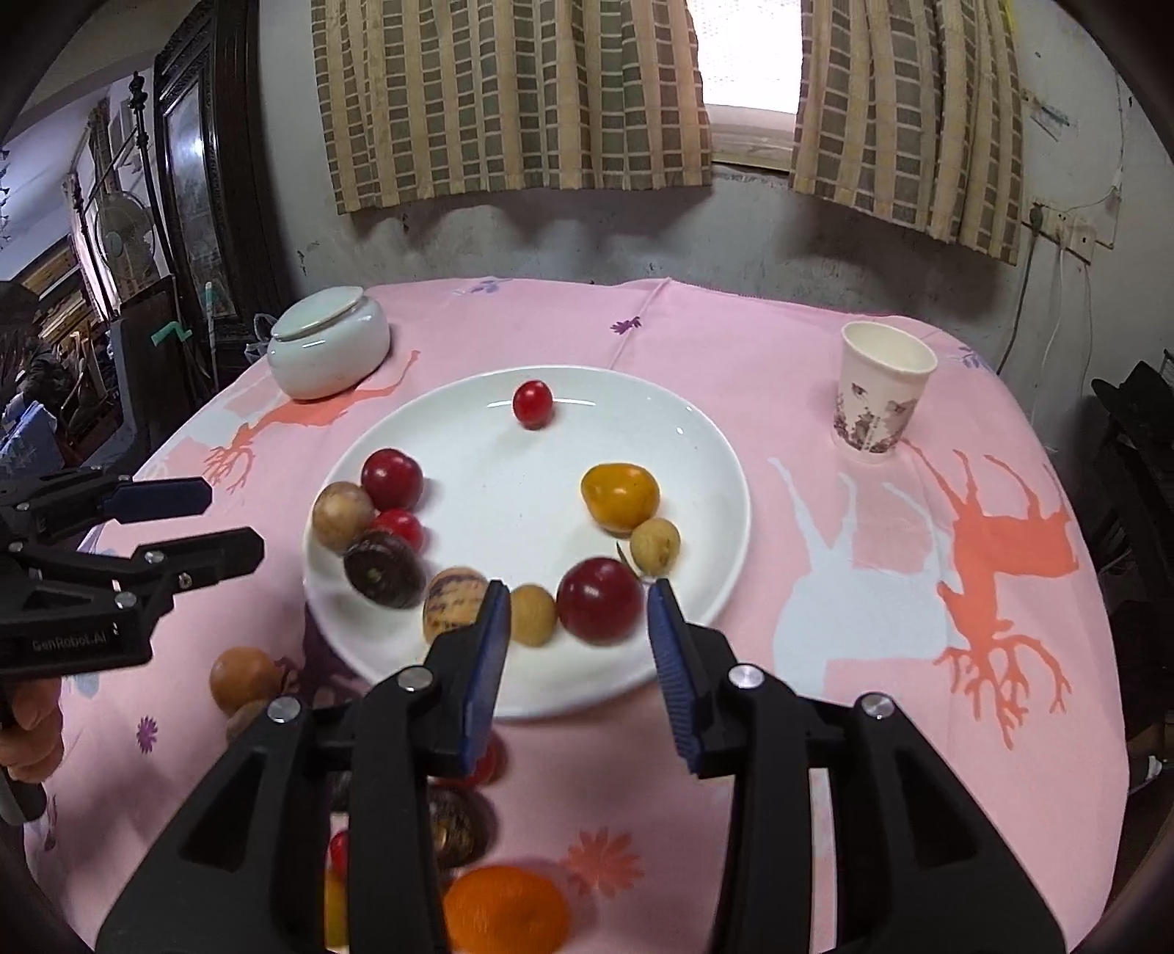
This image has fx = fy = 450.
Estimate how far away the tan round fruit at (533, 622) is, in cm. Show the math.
True size ≈ 2.9 cm
Edge pixels: (533, 584), (533, 646)
Size in pixels = 646 - 584 = 62 px
Distance = focal length · true size / size in pixels = 450 · 2.9 / 62 = 21.0 cm
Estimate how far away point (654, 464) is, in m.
0.285
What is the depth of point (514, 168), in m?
0.716
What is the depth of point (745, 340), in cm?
39.1
